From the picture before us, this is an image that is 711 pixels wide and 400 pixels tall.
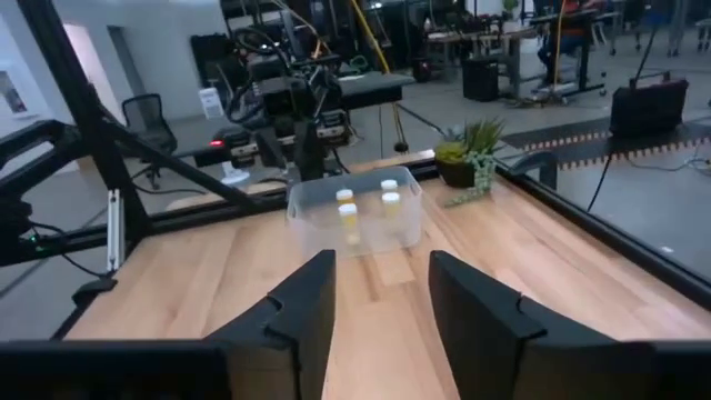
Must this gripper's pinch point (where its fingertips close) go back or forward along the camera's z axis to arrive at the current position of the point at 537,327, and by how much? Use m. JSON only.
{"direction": "back", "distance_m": 0.046}

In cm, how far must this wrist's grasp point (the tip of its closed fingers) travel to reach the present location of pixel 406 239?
43.0

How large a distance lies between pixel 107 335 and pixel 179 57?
199.26 inches

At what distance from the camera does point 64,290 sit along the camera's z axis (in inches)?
25.00

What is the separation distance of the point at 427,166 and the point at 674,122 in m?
3.277

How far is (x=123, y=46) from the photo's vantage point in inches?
176.67

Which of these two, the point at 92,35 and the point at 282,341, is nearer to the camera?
the point at 282,341

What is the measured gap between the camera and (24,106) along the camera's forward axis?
4.220 metres

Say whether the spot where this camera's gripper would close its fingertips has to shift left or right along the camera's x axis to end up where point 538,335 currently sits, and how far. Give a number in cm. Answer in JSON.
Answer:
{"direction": "right", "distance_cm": 2.1}

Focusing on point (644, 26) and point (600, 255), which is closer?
point (600, 255)

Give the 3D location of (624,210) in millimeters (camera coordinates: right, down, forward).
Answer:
(1518, 39, 2001)

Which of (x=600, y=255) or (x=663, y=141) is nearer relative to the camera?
(x=600, y=255)

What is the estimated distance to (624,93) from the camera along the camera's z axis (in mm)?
2808

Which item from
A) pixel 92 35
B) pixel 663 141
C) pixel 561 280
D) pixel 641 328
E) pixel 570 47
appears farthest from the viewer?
pixel 92 35

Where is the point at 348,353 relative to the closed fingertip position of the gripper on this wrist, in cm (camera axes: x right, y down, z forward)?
(-1.5, 13.6, 26.3)

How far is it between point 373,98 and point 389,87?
6.2 centimetres

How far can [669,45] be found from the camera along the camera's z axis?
14.523 ft

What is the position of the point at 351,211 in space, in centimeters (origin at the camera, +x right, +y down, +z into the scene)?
(-0.2, 1.2, 53.2)

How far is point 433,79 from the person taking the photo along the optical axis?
4.800 metres

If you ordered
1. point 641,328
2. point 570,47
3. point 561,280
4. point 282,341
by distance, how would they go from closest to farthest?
point 282,341 → point 641,328 → point 561,280 → point 570,47

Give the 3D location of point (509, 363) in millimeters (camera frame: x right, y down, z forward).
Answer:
(28, 28, 64)

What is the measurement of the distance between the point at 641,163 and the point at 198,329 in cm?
302.6

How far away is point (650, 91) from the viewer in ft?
9.181

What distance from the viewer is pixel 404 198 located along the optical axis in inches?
22.87

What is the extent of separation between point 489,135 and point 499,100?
450.6 centimetres

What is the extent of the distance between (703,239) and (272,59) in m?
2.121

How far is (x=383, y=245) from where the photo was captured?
1.743 ft
